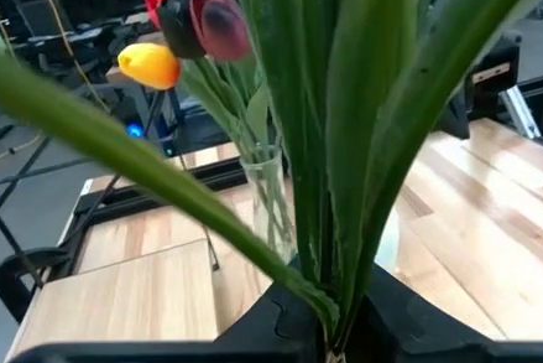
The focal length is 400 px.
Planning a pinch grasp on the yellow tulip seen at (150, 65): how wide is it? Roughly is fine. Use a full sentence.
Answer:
The breadth of the yellow tulip seen at (150, 65) is about 3 cm.
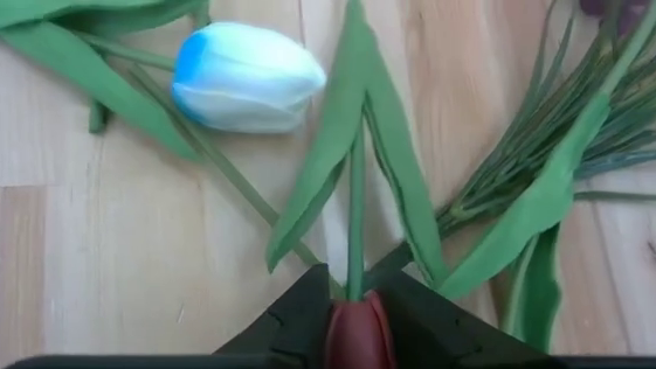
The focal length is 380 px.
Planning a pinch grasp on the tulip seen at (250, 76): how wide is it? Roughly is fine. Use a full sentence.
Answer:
The breadth of the tulip seen at (250, 76) is about 4 cm.
